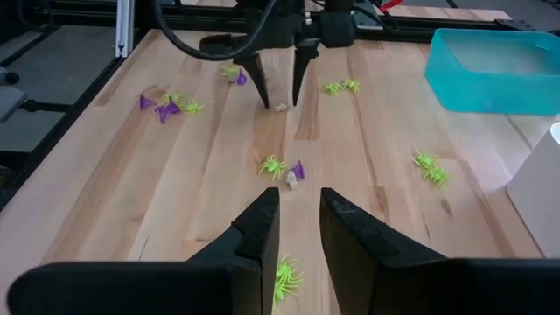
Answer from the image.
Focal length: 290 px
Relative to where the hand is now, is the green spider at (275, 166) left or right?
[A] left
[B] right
A
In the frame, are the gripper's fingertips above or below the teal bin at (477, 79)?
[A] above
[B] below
B
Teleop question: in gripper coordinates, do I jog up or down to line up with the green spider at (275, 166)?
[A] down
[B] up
A
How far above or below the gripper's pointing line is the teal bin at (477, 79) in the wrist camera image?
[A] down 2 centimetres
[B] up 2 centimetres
B
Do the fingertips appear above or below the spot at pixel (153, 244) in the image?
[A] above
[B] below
A
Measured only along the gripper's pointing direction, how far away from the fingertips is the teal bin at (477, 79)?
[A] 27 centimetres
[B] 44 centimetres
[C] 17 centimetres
A
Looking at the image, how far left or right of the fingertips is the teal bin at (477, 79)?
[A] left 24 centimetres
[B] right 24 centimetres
B
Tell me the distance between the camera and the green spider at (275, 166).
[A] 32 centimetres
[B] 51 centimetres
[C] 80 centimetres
A
